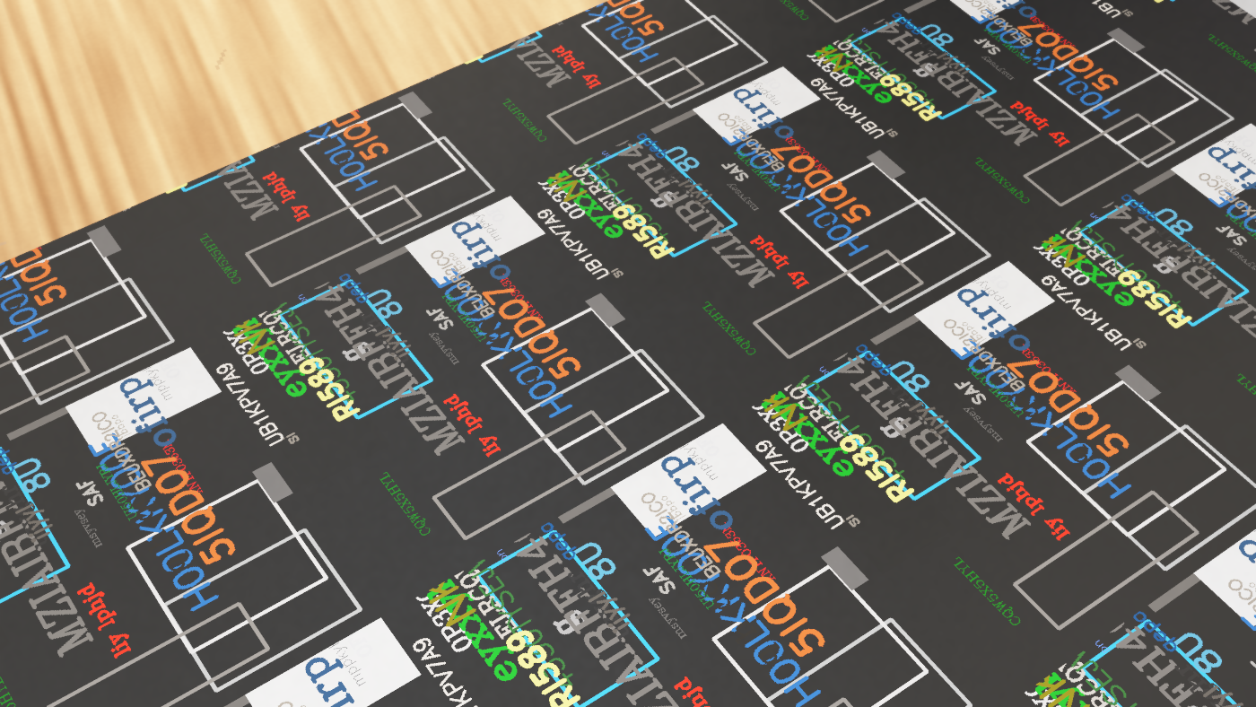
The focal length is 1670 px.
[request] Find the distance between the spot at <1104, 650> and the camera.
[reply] That's 0.211m.
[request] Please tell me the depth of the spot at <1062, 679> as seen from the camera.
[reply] 0.208m or so.
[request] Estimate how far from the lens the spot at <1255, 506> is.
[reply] 0.226m or so.
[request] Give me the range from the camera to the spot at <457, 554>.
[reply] It's 0.219m away.
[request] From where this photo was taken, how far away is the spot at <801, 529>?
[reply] I'd say 0.222m.
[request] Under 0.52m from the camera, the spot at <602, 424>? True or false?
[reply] true
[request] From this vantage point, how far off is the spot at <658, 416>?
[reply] 0.234m, roughly.
